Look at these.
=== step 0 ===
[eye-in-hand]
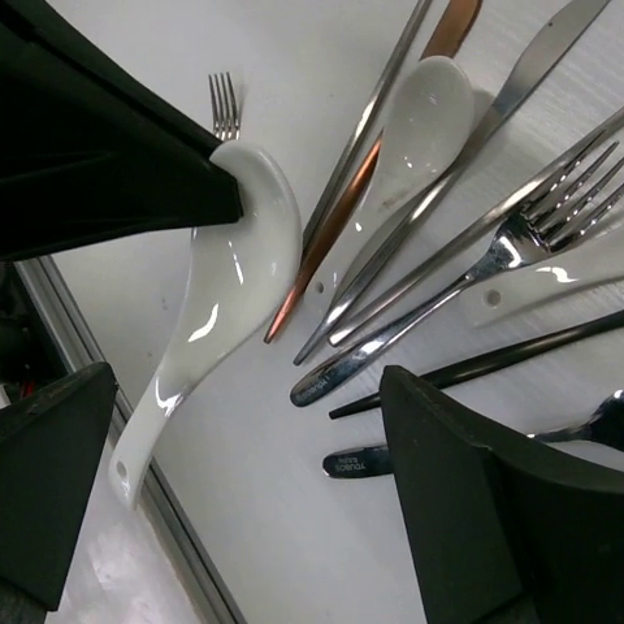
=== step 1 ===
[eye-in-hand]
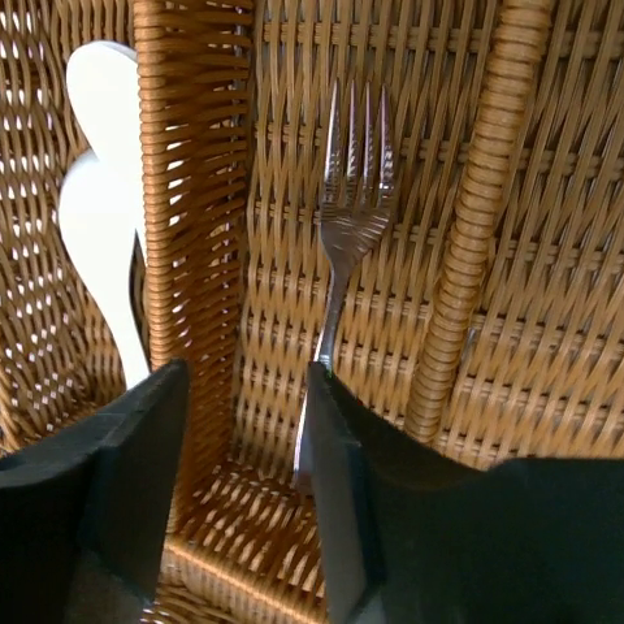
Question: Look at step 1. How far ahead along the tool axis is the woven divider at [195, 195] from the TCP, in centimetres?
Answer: 5.1 cm.

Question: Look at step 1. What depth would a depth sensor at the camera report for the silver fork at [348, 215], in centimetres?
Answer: 17.1 cm.

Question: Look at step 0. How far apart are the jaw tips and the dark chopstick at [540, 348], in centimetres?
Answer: 13.2 cm.

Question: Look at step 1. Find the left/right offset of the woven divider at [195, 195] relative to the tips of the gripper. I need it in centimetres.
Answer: Left: 1.7 cm.

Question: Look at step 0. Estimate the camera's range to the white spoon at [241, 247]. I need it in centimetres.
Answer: 15.0 cm.

